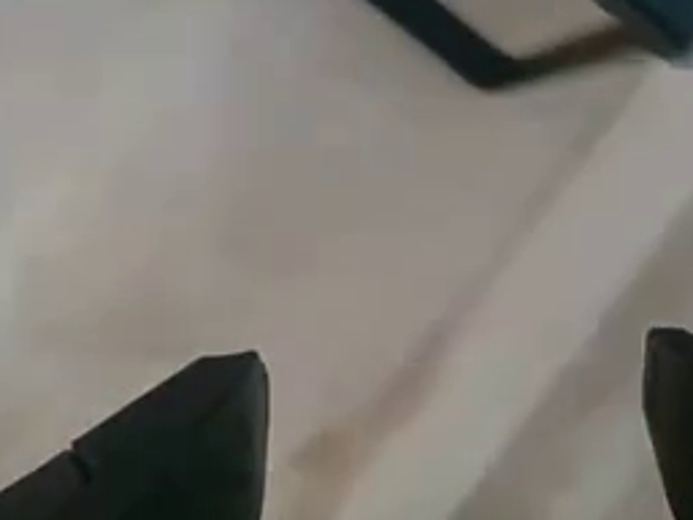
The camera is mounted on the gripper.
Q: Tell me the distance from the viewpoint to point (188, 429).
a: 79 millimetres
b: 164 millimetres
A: a: 79 millimetres
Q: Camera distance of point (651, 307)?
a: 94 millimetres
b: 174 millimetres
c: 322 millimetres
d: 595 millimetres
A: c: 322 millimetres
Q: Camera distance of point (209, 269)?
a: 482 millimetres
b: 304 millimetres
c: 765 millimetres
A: b: 304 millimetres
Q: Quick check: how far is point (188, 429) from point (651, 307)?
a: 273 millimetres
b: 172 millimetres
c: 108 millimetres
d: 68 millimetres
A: a: 273 millimetres
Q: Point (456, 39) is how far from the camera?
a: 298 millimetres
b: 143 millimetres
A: a: 298 millimetres
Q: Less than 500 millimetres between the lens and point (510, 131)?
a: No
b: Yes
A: b: Yes
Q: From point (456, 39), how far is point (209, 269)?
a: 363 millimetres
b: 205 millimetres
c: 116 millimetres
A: c: 116 millimetres
